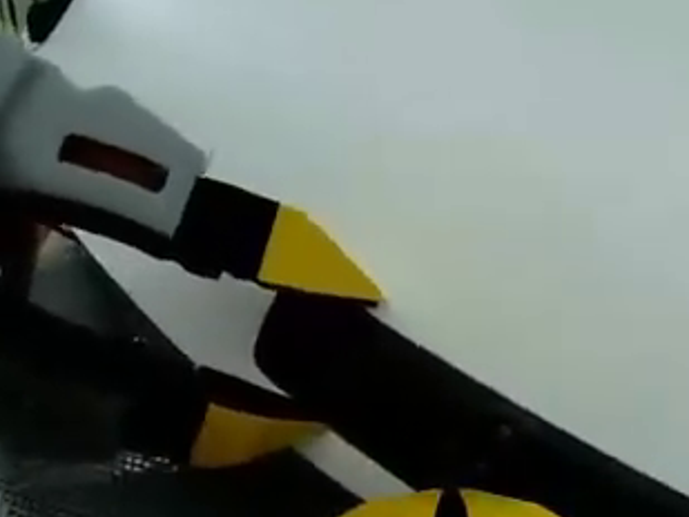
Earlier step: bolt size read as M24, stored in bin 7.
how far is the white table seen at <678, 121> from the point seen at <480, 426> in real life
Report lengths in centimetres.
11.5
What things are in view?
Yellow-tipped gripper parts, a long black object, a pale surface
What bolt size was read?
The bolt size was read as M24.
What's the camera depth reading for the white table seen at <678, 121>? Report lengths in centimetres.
11.8
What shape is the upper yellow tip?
Pointed, roughly triangular
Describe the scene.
A grey and black gripper with yellow tips reaches in from the left over a plain pale surface. A long black object runs diagonally toward the lower right, and another yellow piece shows at the bottom edge.
